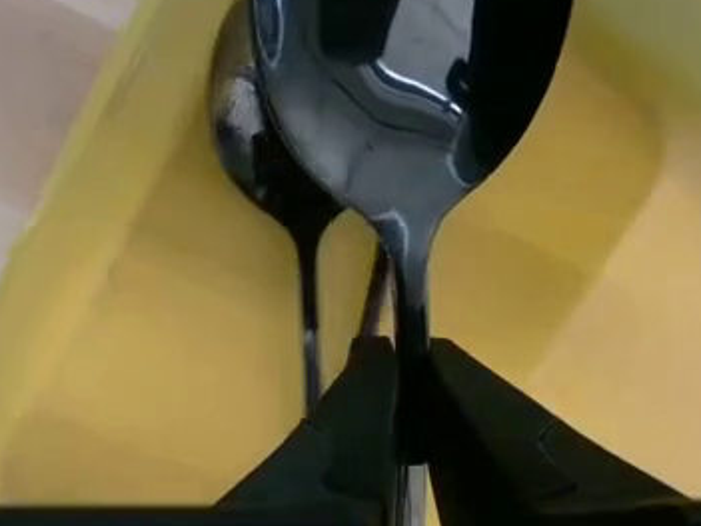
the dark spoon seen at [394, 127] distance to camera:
9 cm
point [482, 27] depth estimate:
9 cm
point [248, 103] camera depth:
14 cm
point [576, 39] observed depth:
15 cm
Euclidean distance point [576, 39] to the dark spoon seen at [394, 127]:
8 cm
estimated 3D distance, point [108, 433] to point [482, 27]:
13 cm
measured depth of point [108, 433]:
16 cm
